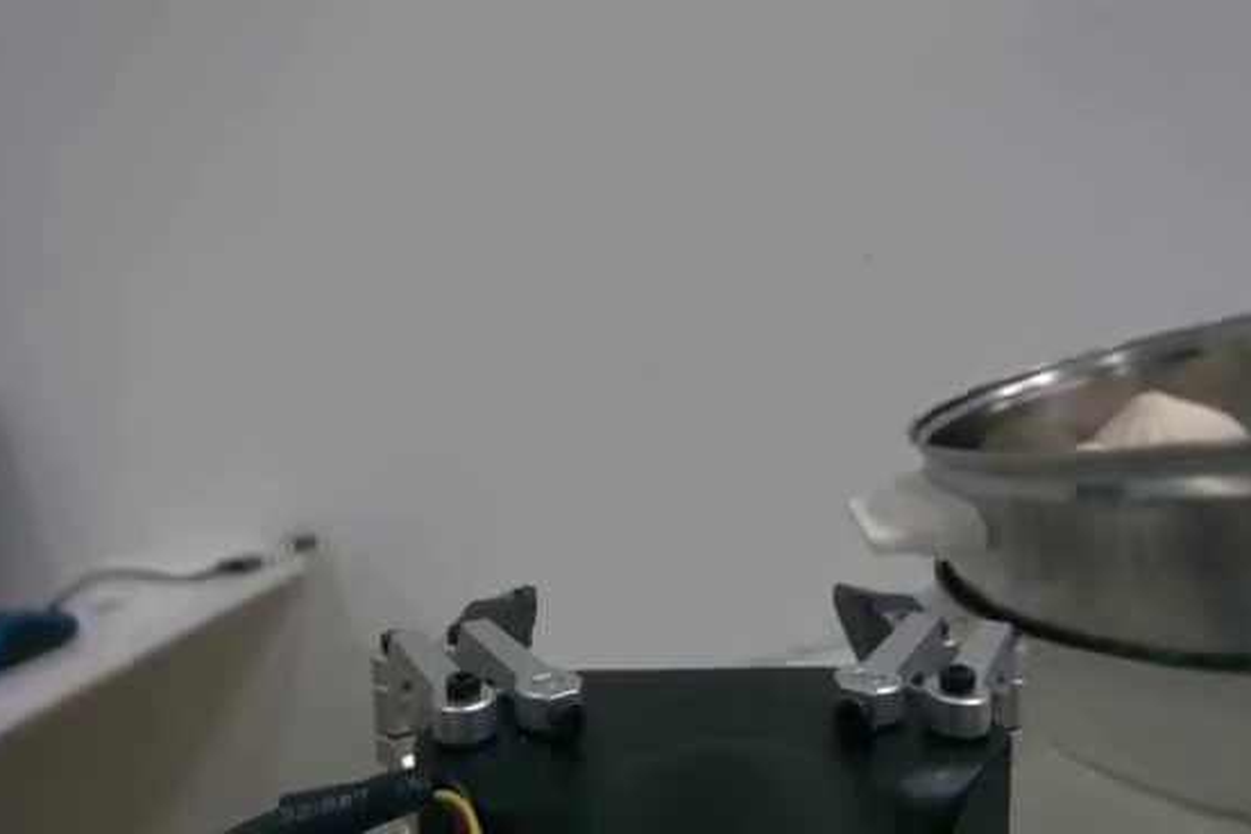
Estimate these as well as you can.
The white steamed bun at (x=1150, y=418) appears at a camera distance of 0.378 m.
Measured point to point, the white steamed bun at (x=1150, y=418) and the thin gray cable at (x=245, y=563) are 0.655 m apart.
